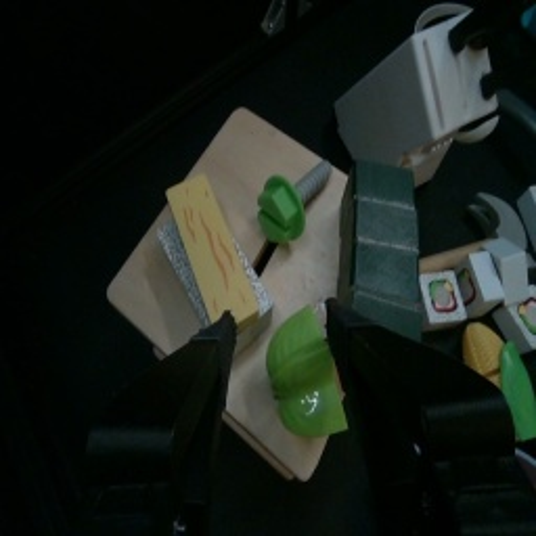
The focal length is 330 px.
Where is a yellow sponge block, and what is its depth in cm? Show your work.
Position in the image: (222, 279)
Edge pixels: (192, 263), (232, 247)
Size in pixels = √((232 - 192)² + (263 - 247)²) = 43 px
Physical size ≈ 2.4 cm
Distance from the camera = focal length · physical size / size in pixels = 330 · 2.4 / 43 = 18.4 cm
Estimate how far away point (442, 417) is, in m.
0.071
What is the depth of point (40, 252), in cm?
33.5
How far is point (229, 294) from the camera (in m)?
0.175
